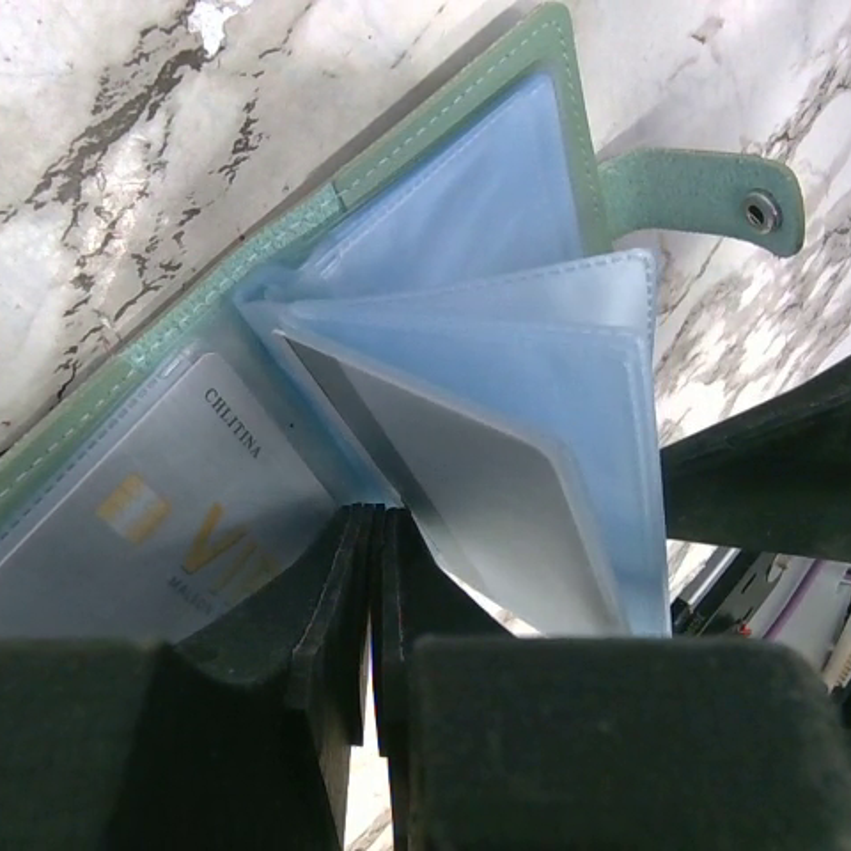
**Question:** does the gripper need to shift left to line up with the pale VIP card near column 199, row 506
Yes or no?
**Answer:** Yes.

